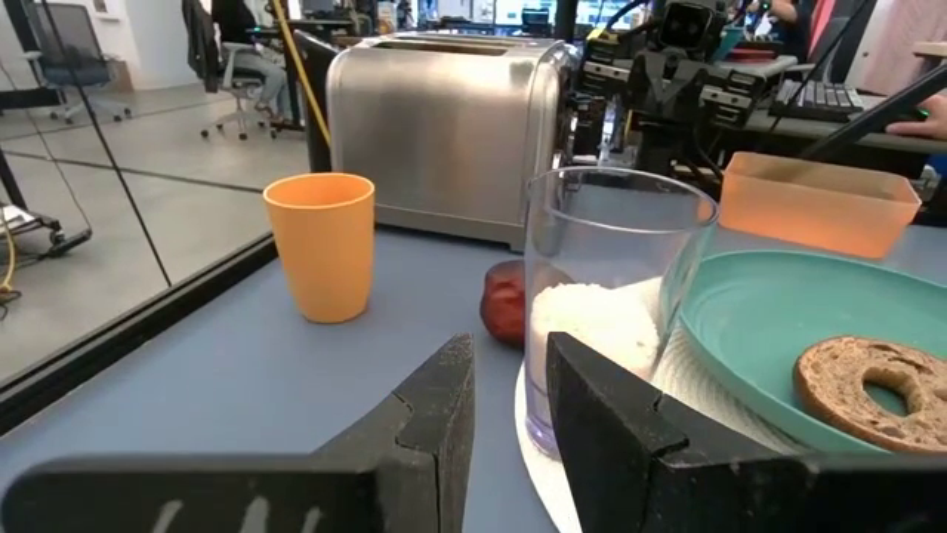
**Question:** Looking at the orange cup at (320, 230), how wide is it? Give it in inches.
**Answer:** 2.7 in.

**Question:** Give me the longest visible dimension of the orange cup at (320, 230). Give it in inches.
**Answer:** 4.7 in.

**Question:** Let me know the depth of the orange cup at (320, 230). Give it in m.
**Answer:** 0.336 m.

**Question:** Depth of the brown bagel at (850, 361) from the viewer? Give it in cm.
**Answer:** 31.6 cm.

